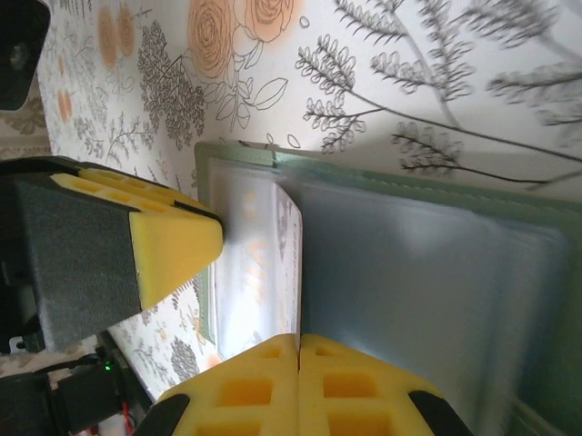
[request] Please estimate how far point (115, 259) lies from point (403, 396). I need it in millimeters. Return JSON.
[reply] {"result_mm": 97}
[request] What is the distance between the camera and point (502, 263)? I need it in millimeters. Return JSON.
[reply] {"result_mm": 77}
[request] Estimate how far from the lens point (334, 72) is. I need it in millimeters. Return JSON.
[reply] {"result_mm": 104}
